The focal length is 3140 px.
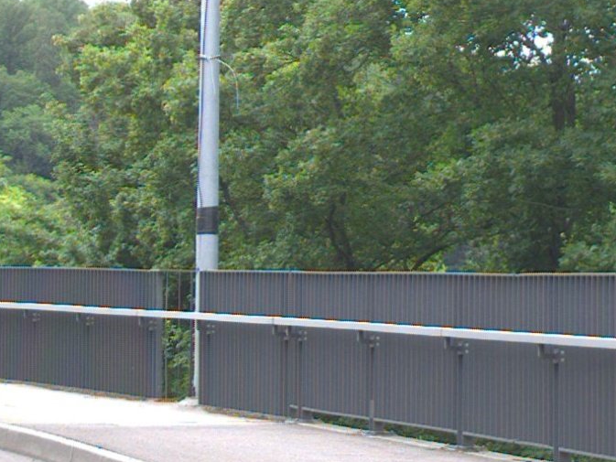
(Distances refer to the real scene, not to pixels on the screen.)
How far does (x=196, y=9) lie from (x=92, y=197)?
5787 mm

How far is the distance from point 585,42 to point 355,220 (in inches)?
204

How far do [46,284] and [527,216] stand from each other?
594 centimetres

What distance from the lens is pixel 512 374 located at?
2264 cm

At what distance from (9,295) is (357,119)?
5276mm

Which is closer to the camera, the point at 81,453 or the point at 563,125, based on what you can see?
the point at 81,453

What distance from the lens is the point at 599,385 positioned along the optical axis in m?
20.8

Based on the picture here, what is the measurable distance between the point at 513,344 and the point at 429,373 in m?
1.88

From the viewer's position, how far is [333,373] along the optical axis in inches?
1060

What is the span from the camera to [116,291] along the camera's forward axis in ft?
109

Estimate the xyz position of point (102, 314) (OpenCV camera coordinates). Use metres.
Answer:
(-2.20, 0.88, 33.54)

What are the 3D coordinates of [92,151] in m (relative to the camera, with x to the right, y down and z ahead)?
(-2.74, -1.00, 40.11)

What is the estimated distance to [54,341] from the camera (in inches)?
1383

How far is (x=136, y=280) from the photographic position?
107 ft

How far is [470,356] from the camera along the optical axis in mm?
23530

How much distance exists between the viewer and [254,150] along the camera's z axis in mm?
36660

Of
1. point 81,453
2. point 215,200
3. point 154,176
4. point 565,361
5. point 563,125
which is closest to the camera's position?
point 565,361

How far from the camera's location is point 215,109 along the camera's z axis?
113 ft

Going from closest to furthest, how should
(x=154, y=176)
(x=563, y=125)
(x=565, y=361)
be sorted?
(x=565, y=361) < (x=563, y=125) < (x=154, y=176)

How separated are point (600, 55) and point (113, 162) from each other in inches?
386

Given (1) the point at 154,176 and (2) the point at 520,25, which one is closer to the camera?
(2) the point at 520,25

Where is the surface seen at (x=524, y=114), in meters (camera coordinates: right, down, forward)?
(2.22, -1.18, 32.21)
